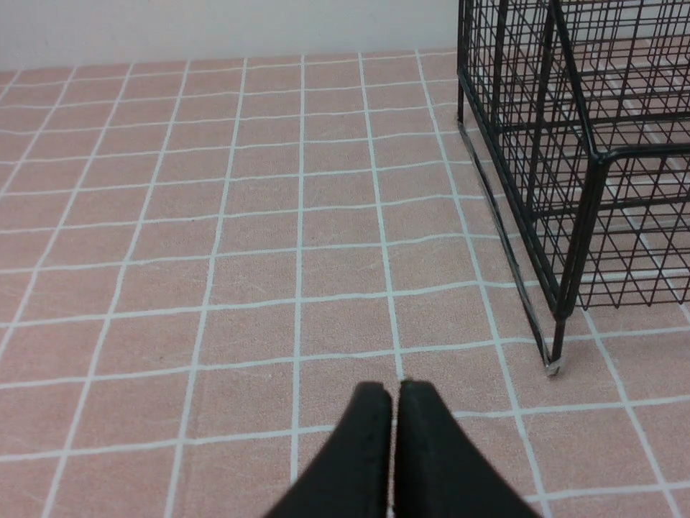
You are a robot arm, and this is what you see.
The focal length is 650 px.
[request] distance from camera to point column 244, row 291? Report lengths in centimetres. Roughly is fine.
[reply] Approx. 39 cm
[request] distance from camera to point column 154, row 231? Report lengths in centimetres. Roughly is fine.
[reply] Approx. 44 cm
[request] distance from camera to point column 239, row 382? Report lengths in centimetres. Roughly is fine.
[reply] Approx. 34 cm
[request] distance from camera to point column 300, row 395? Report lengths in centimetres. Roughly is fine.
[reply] Approx. 33 cm
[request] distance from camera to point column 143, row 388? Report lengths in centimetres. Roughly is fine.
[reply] Approx. 34 cm
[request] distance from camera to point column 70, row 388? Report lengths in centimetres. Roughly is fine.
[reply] Approx. 34 cm
